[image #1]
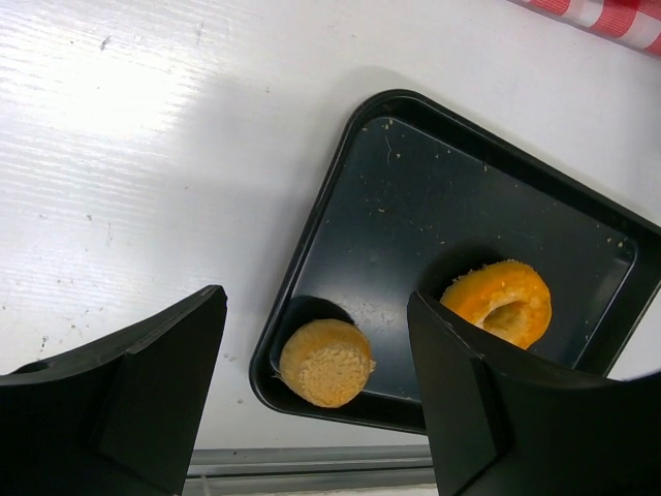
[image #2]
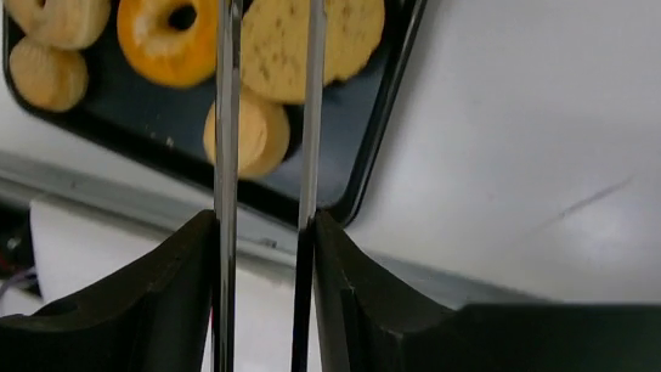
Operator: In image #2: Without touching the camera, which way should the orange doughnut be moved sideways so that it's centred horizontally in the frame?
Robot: right
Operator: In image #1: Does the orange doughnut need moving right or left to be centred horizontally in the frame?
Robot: left
